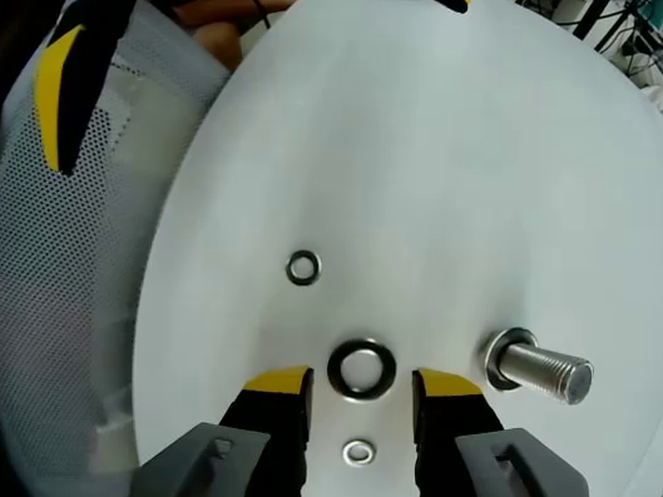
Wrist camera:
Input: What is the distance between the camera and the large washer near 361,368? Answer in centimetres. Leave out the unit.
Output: 12.5
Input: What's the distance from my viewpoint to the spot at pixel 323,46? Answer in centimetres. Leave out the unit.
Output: 17.0
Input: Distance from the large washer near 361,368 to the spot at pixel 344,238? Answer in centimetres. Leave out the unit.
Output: 6.8
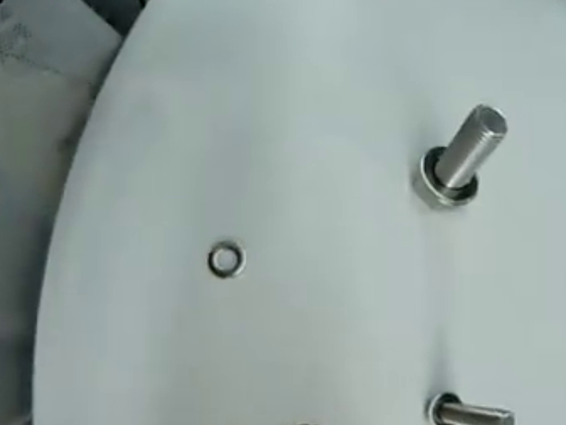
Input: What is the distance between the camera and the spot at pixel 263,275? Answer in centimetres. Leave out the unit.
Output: 17.2
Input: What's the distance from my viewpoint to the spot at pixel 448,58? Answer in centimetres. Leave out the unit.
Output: 24.6
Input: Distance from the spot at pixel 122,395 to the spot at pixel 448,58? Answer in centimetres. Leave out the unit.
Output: 31.6
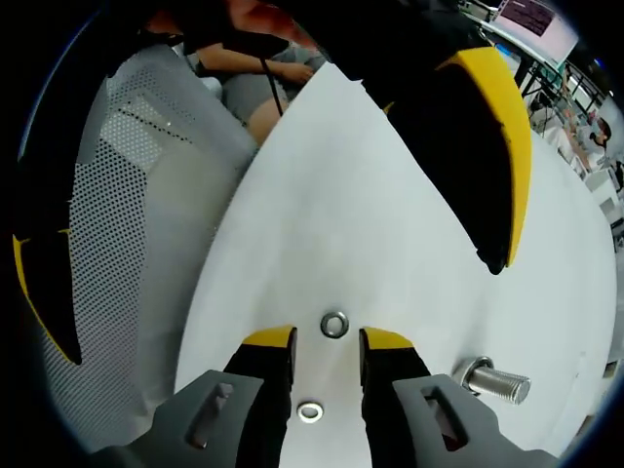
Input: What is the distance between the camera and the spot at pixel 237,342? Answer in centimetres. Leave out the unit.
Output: 12.7
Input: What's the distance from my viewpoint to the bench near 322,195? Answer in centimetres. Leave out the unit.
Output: 16.2
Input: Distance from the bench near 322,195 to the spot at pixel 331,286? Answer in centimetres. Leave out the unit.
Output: 7.1
